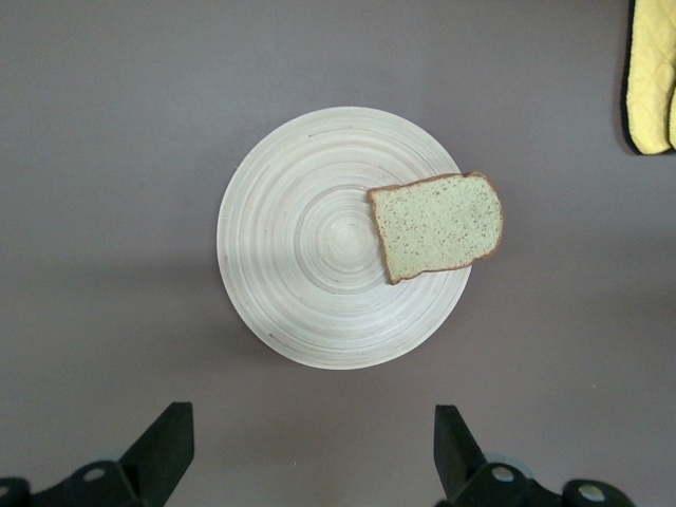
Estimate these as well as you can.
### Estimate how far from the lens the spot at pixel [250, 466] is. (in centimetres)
Close to 52.6 cm.

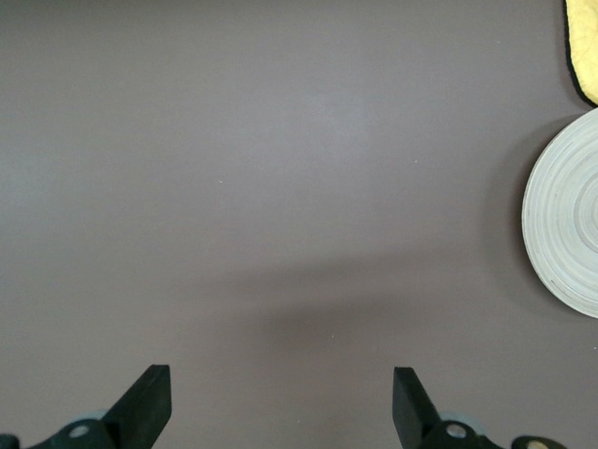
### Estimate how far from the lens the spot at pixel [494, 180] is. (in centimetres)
Close to 52.2 cm.

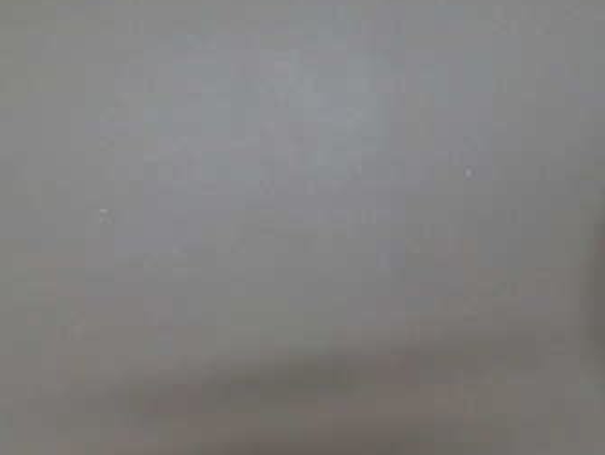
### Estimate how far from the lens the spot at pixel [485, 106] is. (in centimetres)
Close to 54.1 cm.

